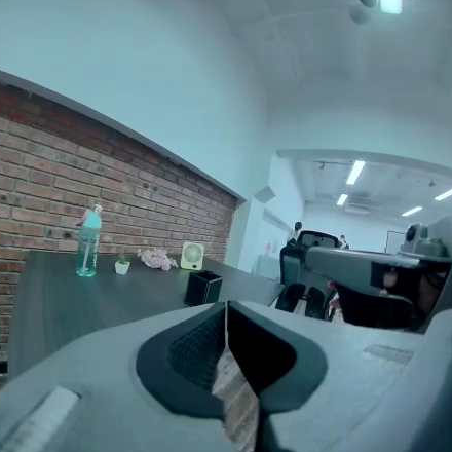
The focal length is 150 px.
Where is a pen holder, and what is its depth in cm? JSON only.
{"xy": [201, 289], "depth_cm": 48.2}
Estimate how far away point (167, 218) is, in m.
1.081
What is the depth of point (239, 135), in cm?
142.7
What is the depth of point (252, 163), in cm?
173.8
